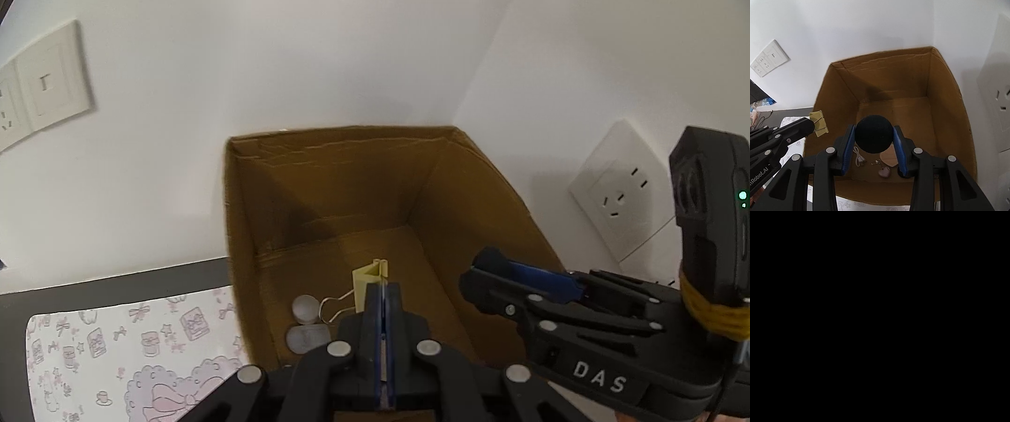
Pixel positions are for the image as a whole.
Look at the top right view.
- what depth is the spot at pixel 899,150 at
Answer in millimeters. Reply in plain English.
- I'd say 88 millimetres.
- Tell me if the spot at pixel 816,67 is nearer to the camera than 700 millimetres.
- Yep.
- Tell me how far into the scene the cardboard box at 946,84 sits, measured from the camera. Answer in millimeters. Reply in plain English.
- It's about 207 millimetres away.
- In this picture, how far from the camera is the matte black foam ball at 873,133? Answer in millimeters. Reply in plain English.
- 114 millimetres, roughly.
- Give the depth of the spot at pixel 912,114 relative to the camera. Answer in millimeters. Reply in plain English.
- The spot at pixel 912,114 sits about 361 millimetres away.
